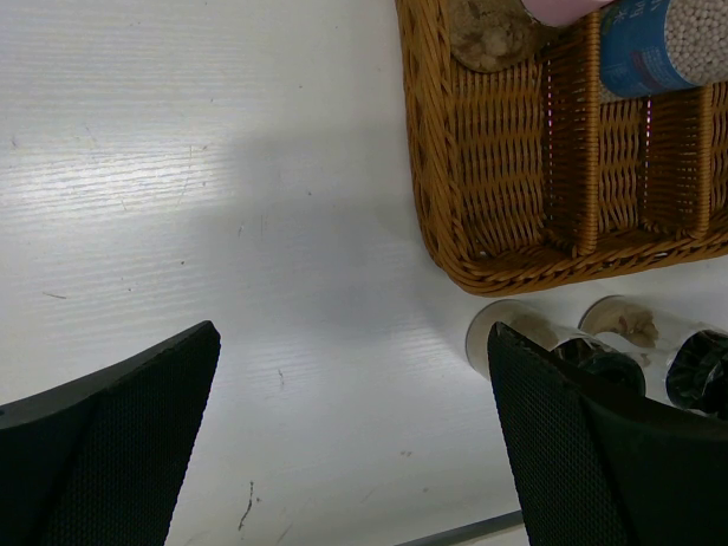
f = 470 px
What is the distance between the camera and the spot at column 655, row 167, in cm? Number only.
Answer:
33.5
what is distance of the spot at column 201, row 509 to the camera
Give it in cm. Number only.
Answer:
33.0
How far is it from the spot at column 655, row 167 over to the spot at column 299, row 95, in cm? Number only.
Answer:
26.0
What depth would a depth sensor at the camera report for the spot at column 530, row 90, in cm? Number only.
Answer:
31.7
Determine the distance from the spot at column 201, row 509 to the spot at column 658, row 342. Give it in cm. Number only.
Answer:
34.3
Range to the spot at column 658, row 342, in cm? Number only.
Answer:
31.6
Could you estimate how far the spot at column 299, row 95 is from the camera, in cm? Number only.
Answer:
28.9
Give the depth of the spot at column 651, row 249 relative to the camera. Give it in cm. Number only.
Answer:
30.7
